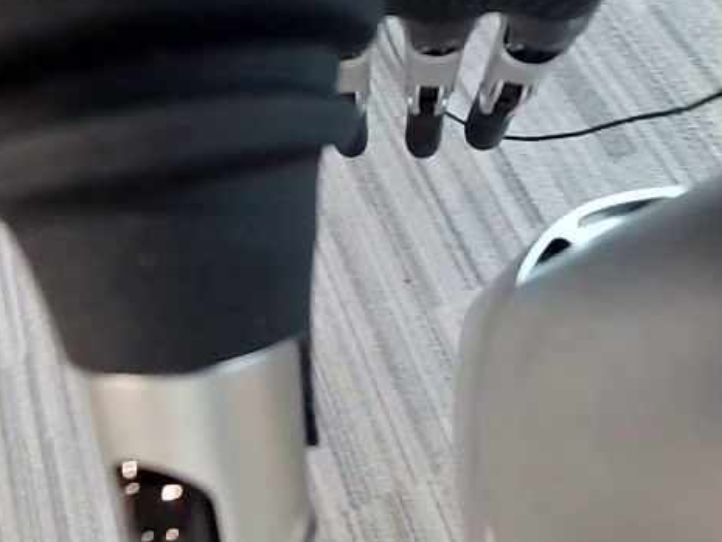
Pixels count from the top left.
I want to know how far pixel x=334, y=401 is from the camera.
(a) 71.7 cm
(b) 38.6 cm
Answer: a
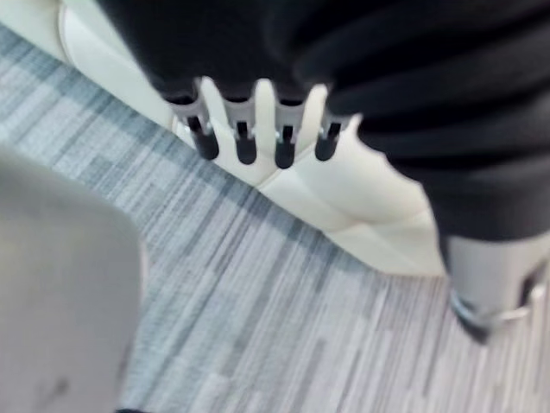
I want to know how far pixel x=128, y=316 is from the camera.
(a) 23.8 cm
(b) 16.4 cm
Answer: b
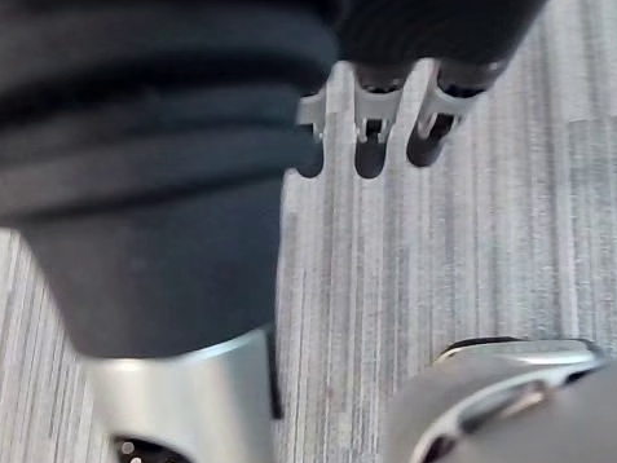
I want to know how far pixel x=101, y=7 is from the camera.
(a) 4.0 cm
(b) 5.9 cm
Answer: a
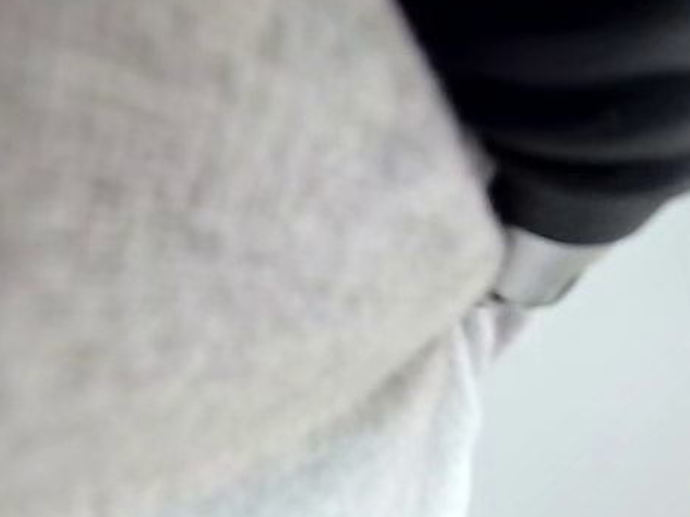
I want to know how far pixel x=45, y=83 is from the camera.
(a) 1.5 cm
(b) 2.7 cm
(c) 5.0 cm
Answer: c
